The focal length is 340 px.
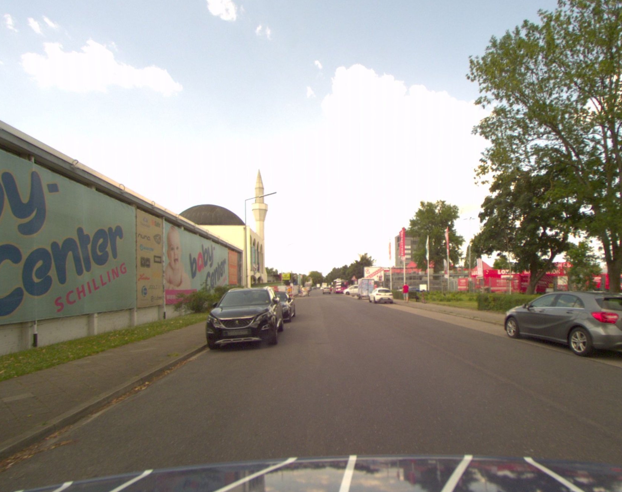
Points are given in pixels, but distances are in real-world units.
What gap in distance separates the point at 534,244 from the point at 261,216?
61358mm

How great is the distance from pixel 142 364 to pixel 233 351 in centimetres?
228

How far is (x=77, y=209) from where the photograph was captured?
56.0ft

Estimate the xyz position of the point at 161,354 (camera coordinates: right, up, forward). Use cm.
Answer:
(-377, -282, 908)

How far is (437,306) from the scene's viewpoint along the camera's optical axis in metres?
24.0

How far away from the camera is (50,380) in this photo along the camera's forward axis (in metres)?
6.80

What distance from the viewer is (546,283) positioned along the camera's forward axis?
1211 inches

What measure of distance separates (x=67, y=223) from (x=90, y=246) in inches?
68.4

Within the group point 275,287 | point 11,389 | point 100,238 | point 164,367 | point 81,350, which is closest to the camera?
point 11,389

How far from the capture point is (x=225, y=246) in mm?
43918

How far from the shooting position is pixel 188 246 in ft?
100

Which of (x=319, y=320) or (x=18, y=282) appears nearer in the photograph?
(x=18, y=282)

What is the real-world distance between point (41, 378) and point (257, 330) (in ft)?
13.7

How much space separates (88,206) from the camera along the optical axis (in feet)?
58.6

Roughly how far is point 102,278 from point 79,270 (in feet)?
5.36

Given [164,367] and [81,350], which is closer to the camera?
[164,367]

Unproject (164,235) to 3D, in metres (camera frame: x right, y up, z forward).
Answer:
(-10.07, 0.59, 26.00)

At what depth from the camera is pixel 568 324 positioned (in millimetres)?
6811

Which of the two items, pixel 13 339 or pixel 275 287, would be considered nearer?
pixel 13 339

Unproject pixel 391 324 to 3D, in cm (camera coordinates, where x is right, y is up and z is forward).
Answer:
(356, -338, 1413)

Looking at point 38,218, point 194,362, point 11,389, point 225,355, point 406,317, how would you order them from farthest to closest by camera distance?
point 406,317, point 38,218, point 225,355, point 194,362, point 11,389

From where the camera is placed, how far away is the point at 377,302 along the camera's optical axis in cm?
3067

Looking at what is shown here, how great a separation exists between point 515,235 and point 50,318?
31006mm
